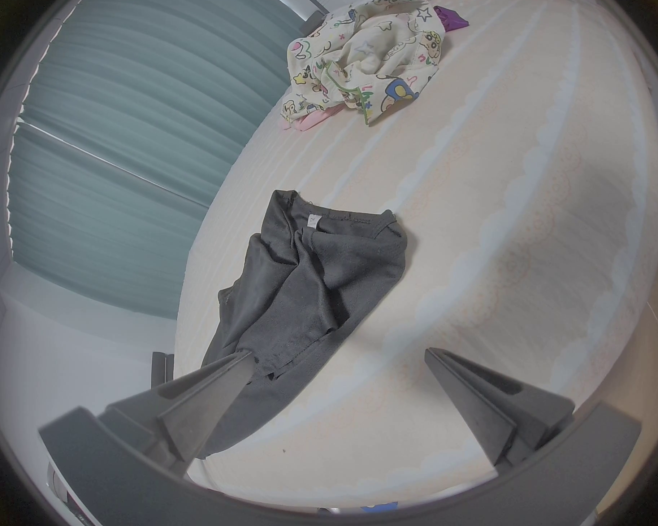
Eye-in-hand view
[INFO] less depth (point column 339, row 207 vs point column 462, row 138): point column 462, row 138
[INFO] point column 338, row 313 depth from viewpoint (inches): 5.3
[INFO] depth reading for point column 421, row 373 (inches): 3.5
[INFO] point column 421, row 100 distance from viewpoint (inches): 5.9
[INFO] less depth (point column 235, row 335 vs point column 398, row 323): point column 398, row 323
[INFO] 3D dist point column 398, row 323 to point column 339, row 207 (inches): 4.9
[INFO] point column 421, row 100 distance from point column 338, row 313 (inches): 9.3
